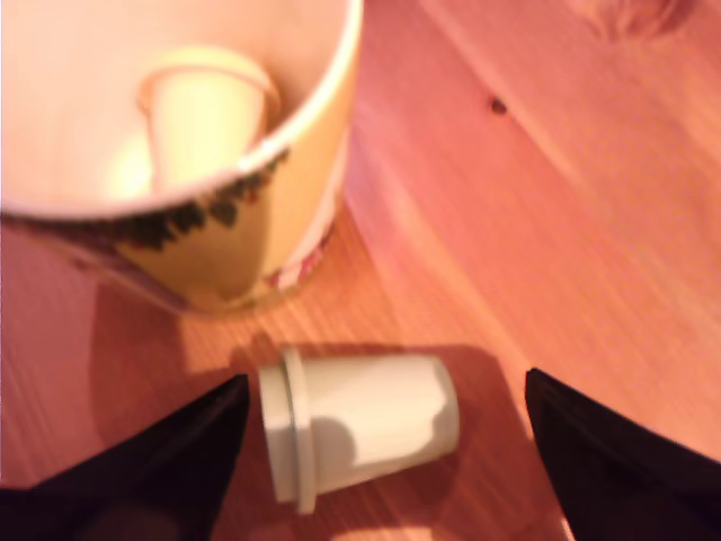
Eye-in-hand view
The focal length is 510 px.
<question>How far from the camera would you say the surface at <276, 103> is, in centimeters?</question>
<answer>14.0 cm</answer>
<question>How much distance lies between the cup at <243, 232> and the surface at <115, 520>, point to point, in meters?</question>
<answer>0.048 m</answer>
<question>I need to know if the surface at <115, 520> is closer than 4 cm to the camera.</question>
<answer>no</answer>
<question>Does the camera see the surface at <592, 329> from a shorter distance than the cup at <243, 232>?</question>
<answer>no</answer>
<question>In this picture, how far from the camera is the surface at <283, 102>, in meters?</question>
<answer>0.140 m</answer>
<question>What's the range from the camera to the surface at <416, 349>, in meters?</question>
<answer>0.144 m</answer>
